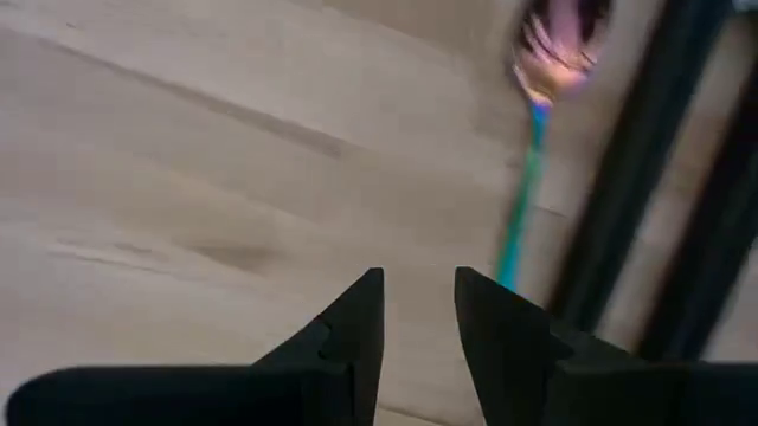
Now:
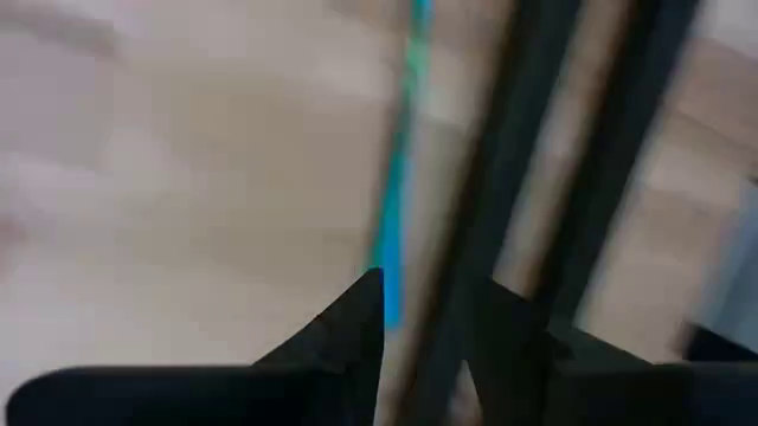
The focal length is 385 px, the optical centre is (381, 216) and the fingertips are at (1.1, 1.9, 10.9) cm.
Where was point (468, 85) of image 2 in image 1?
[574, 186]
